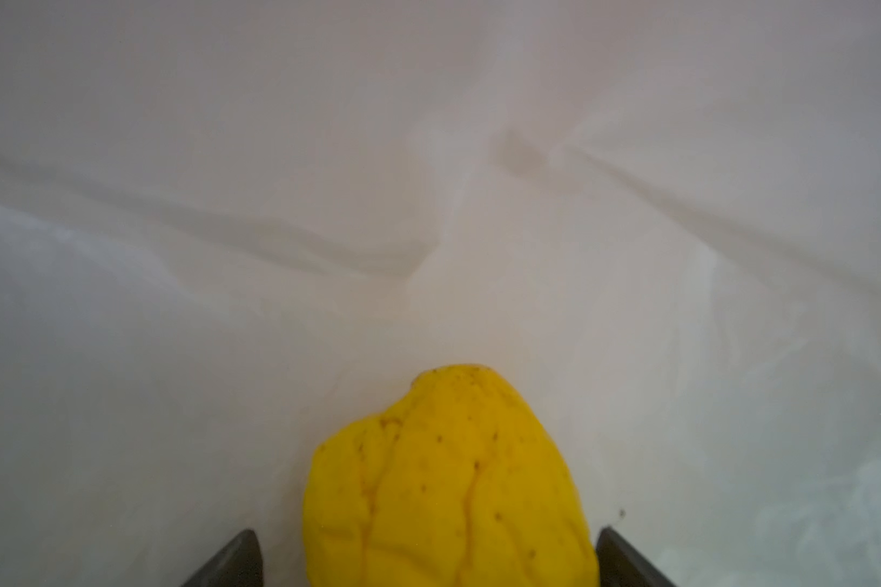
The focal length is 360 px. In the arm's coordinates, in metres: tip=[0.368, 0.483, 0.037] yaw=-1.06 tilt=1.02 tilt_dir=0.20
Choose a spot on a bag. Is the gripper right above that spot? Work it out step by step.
Bag: pixel (422, 196)
Going straight down, the gripper lands at: (421, 550)
Offset right in the image ≈ 0.004 m
Offset up in the image ≈ 0.132 m
Image right, in the arm's axes = (cos(yaw), sin(yaw)) = (cos(-1.06), sin(-1.06)) = (0.489, -0.872)
Image up, in the arm's axes = (-sin(yaw), cos(yaw)) = (0.872, 0.489)
Move = offset right * image right + offset up * image up = 0.004 * (0.489, -0.872) + 0.132 * (0.872, 0.489) = (0.117, 0.061) m
Target = tip + move = (0.368, 0.483) + (0.117, 0.061) = (0.485, 0.544) m
Distance to move = sqrt(0.117^2 + 0.061^2) = 0.132 m
Lined up (within 0.02 m)? 0.132 >= 0.02, so no
